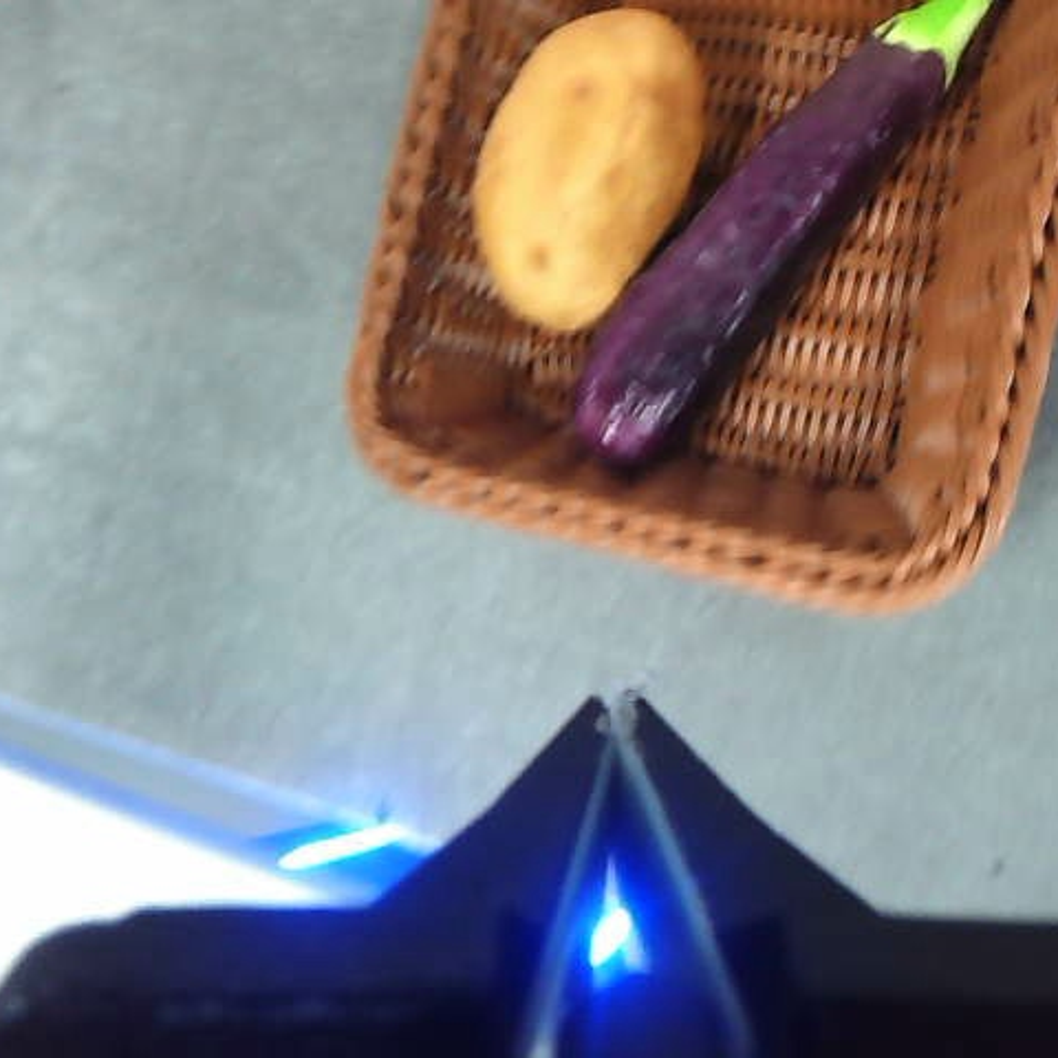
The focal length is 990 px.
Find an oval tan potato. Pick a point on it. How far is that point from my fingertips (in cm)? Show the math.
Where the fingertips would meet: at (627, 717), depth ≈ 13.4 cm
Oval tan potato: at (589, 166), depth ≈ 27.7 cm
Forward = object depth − fingertip depth = 27.7 − 13.4 = 14.3 cm
Right of the fingertips ≈ -1.1 cm
Down from the fingertips ≈ -12.6 cm
Straight-line distance = √(forward² + right² + down²) = √(14.3² + (-1.1)² + (-12.6)²) = 19.1 cm
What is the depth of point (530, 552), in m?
0.35
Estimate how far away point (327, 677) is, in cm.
36.8
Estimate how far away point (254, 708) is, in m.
0.38
